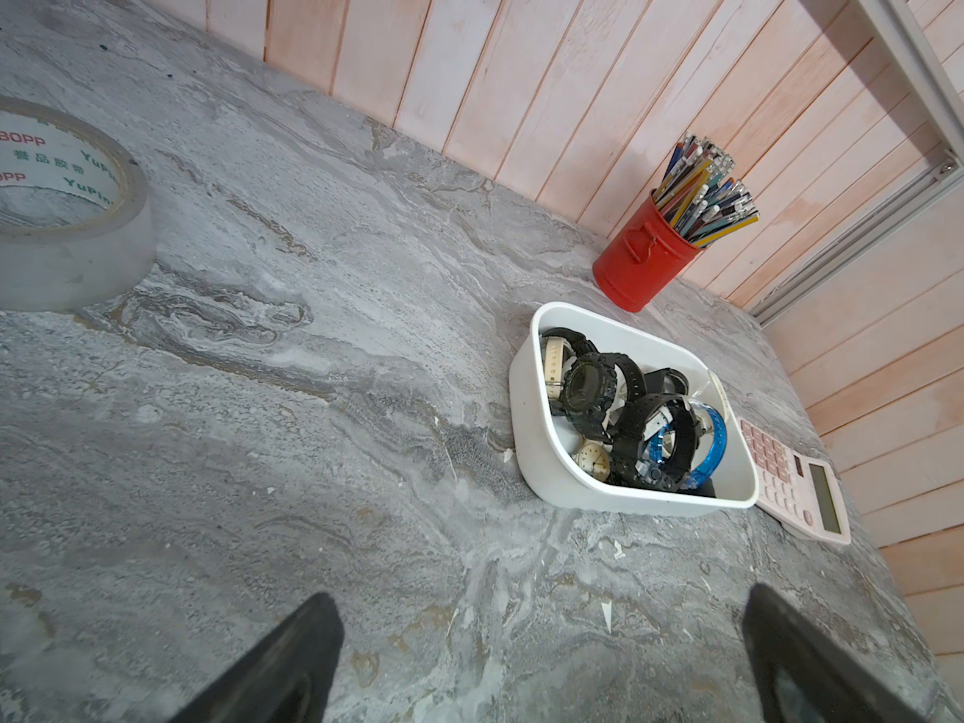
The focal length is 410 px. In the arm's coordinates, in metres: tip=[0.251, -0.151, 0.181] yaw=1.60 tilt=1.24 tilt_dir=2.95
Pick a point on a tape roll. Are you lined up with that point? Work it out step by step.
Tape roll: pixel (70, 158)
Where the gripper would land if lowered vertically: (363, 685)
Offset right in the image ≈ -0.229 m
Offset up in the image ≈ 0.218 m
Image right, in the arm's axes = (cos(yaw), sin(yaw)) = (cos(1.60), sin(1.60)) = (-0.029, 1.000)
Image up, in the arm's axes = (-sin(yaw), cos(yaw)) = (-1.000, -0.029)
Move = offset right * image right + offset up * image up = -0.229 * (-0.029, 1.000) + 0.218 * (-1.000, -0.029) = (-0.211, -0.235) m
New position = tip + move = (0.251, -0.151) + (-0.211, -0.235) = (0.040, -0.386) m
Distance to move = sqrt((-0.211)^2 + (-0.235)^2) = 0.316 m
Lined up (within 0.02 m)? 0.316 >= 0.02, so no
